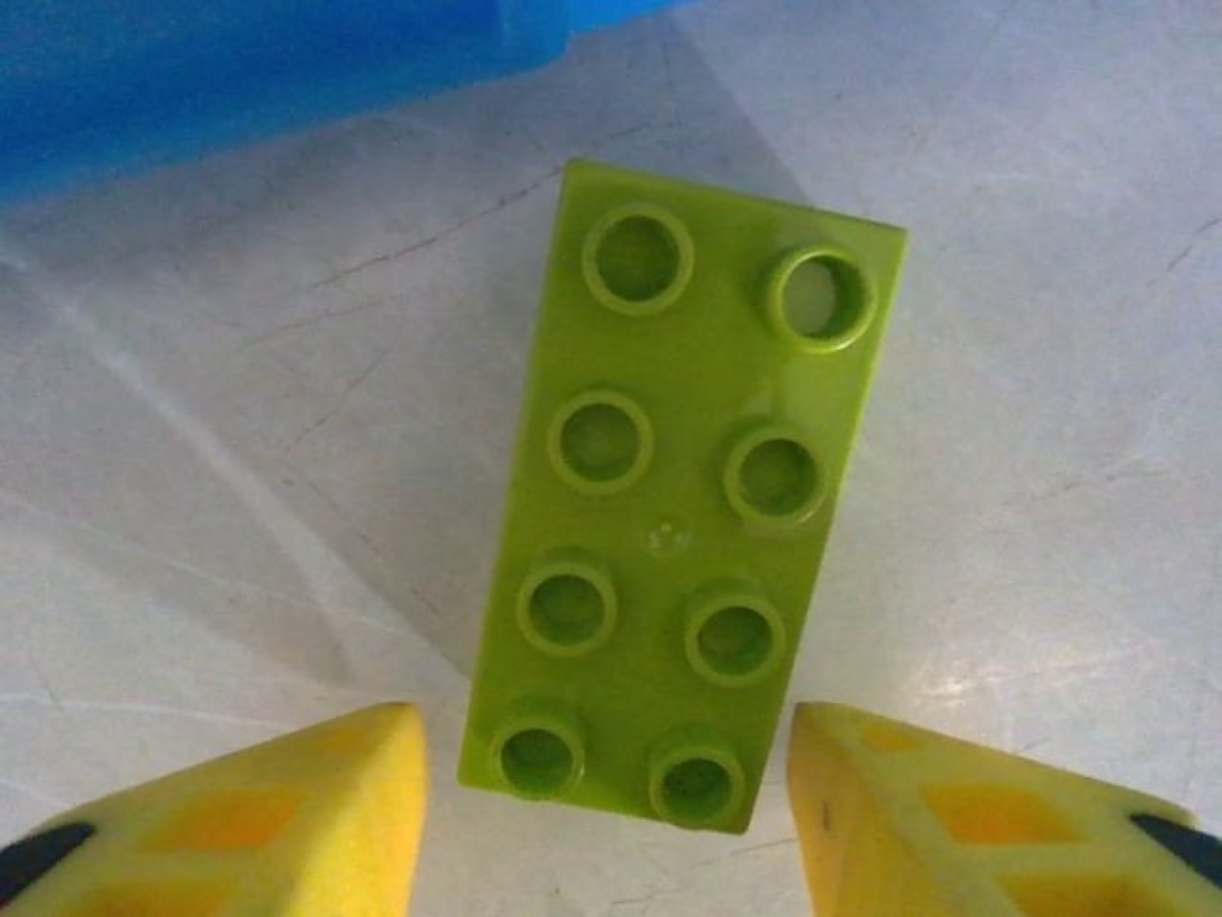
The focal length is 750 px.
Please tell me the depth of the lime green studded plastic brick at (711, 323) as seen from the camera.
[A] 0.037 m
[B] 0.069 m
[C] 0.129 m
[B] 0.069 m
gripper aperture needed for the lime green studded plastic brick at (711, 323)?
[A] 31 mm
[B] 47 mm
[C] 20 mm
[A] 31 mm
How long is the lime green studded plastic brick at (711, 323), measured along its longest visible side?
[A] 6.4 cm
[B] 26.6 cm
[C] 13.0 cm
[A] 6.4 cm
